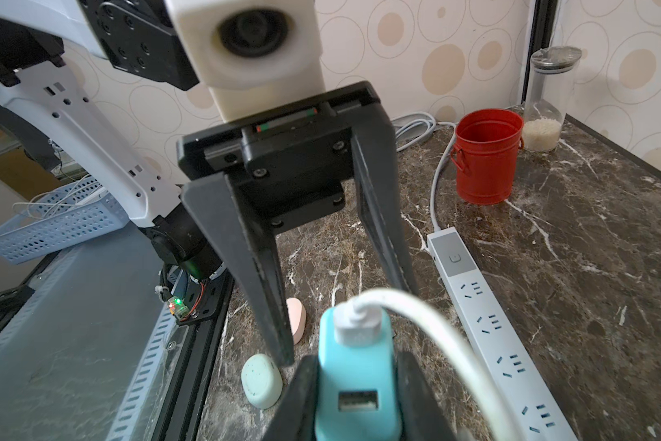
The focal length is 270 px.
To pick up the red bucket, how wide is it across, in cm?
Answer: I'd put it at 9.7 centimetres.
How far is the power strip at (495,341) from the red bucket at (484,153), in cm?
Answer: I'd say 24.1 centimetres.
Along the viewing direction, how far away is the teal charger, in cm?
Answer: Approximately 7.9 centimetres.
